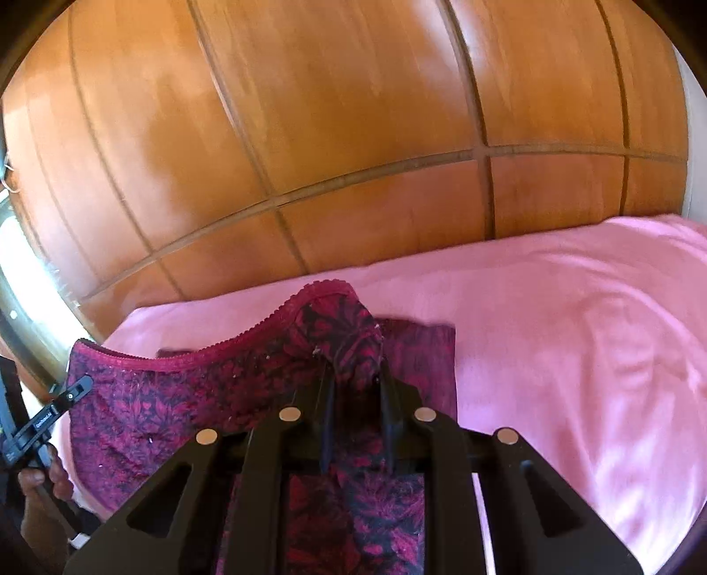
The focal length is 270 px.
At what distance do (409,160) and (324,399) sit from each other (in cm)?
37.3

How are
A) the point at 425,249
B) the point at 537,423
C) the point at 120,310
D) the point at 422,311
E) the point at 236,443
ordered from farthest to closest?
the point at 120,310 > the point at 425,249 > the point at 422,311 > the point at 537,423 > the point at 236,443

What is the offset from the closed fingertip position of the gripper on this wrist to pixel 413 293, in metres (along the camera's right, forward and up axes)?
(0.089, 0.269, 0.044)

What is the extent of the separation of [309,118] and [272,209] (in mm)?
168

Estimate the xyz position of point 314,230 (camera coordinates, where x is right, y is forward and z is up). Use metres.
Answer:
(-0.066, 0.456, 0.116)

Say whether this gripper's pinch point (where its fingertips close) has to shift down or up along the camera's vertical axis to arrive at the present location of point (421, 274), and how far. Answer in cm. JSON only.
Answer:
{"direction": "up", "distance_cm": 7.5}

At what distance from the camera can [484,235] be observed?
17.21 inches

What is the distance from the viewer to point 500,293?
348mm

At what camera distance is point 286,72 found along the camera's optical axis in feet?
0.89

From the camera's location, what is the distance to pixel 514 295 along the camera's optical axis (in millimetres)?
337

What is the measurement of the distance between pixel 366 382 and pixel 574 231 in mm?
523

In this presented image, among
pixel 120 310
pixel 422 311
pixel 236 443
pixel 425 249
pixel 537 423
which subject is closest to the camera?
pixel 236 443

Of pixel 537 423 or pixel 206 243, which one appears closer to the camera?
pixel 537 423

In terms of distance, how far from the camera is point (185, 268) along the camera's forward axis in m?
0.53

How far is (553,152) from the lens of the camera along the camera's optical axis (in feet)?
0.99

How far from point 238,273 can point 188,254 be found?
12.5 cm

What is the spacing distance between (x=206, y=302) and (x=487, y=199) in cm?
61.1

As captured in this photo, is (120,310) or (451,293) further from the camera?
(120,310)

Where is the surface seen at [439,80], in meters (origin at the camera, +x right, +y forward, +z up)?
(0.117, 0.266, 0.293)

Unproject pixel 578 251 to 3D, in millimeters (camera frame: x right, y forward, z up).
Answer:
(391, 347, 81)

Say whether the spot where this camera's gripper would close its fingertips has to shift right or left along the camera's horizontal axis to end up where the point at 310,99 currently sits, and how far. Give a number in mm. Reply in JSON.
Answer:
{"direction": "left", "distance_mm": 59}

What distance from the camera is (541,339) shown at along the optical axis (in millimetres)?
278

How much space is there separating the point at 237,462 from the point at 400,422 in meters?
0.05

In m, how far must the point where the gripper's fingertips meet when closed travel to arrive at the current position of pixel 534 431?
0.23

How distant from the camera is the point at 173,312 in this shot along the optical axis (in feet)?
1.91

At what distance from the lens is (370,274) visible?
0.46 meters

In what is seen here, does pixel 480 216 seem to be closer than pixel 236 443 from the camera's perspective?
No
